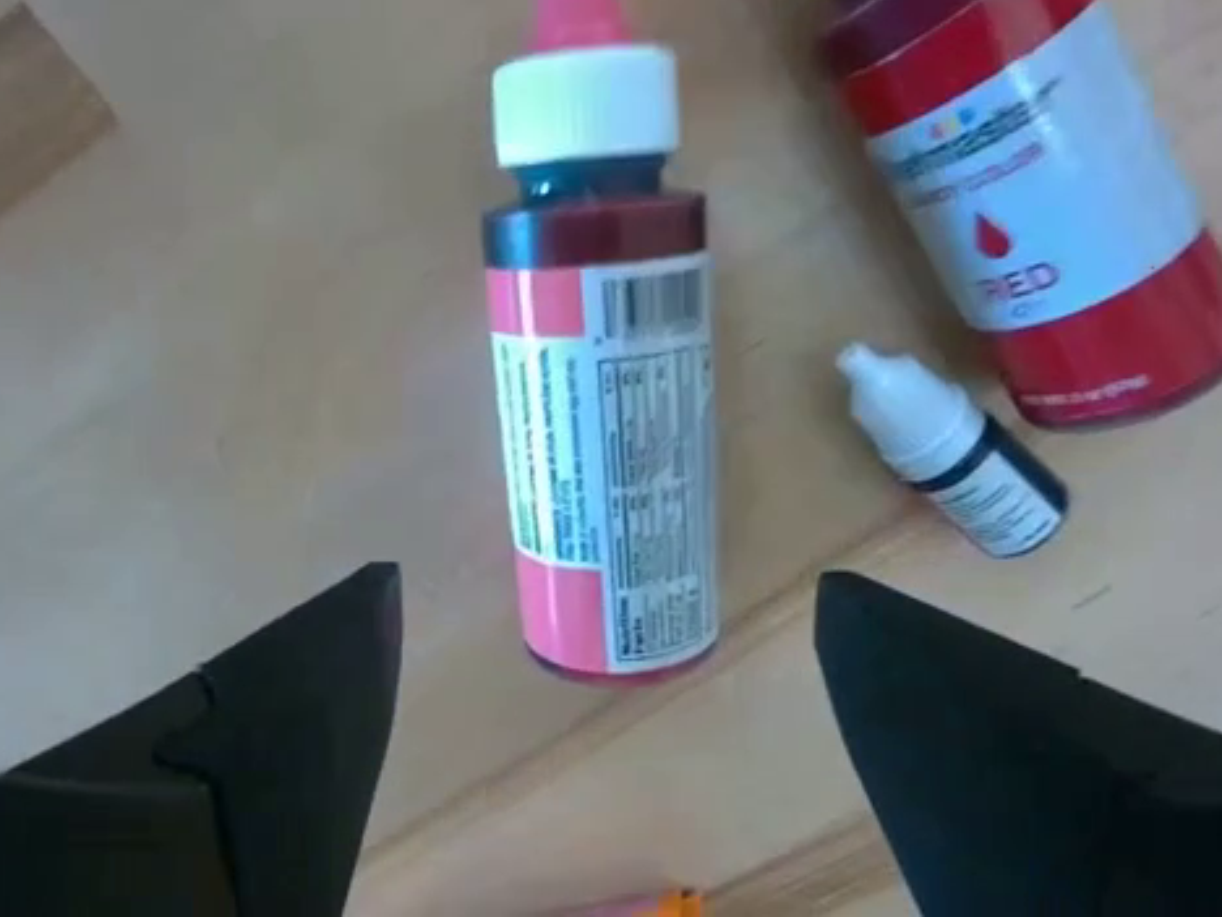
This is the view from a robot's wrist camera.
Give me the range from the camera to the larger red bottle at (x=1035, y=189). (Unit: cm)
approximately 11.6cm
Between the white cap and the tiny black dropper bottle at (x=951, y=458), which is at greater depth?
the tiny black dropper bottle
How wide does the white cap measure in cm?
approximately 1.4cm
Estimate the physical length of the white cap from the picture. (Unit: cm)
approximately 2.5cm
